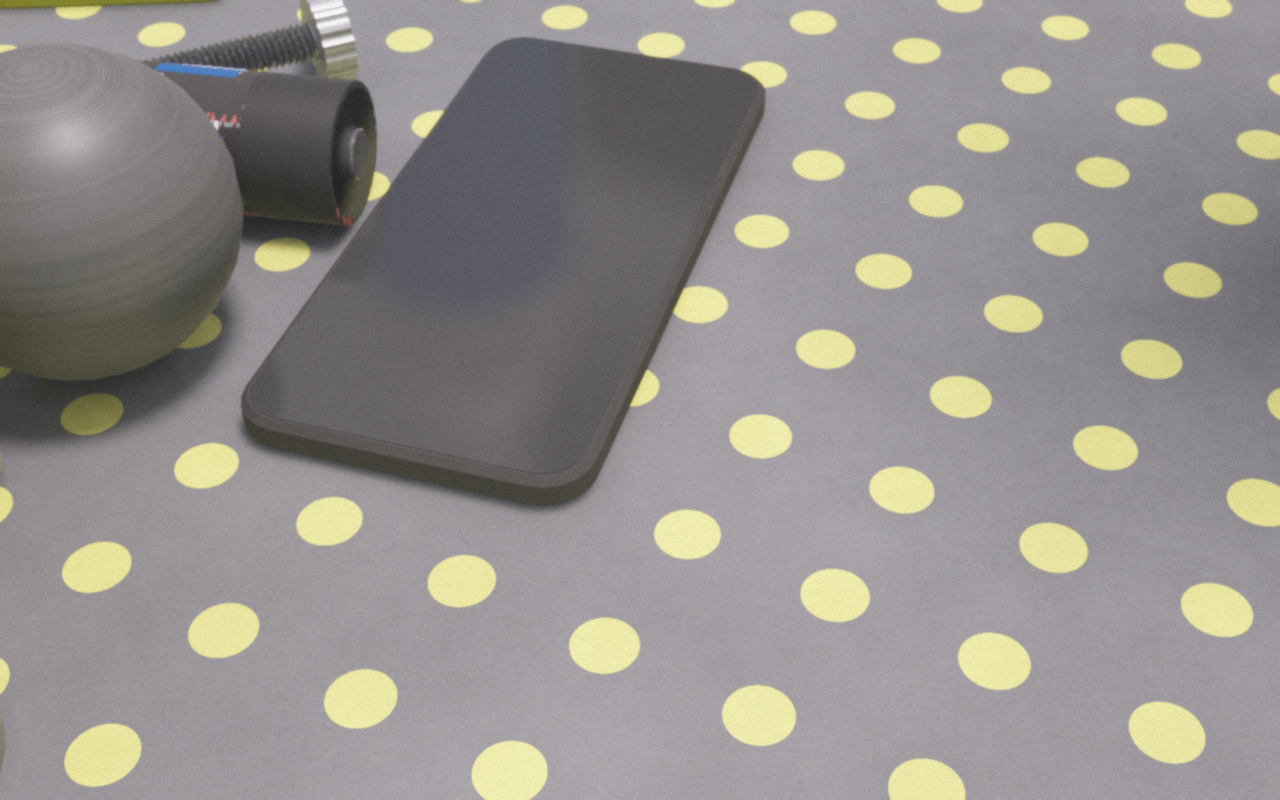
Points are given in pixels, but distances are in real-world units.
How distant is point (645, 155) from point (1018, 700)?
0.165 metres

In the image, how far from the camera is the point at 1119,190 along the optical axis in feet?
1.267

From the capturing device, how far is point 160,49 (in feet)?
1.437

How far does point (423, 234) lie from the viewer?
14.27 inches

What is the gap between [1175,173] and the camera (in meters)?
0.391

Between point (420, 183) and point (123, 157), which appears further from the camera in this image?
point (420, 183)

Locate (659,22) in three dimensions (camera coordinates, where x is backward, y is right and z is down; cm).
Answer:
(-44.6, 0.5, -10.3)

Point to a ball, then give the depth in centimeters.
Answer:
[106,213], 29.8 centimeters

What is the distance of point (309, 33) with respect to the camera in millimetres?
414

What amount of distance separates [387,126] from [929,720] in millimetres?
214

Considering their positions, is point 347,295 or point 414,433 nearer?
point 414,433

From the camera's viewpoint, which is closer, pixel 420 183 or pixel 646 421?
pixel 646 421

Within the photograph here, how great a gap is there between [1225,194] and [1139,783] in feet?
0.566

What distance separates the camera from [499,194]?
373 mm

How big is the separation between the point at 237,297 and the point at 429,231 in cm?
4.5

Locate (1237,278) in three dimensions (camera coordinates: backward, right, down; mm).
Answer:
(-361, 132, -27)

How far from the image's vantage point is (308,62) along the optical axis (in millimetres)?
432

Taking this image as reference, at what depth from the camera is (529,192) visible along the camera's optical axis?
37.4 centimetres
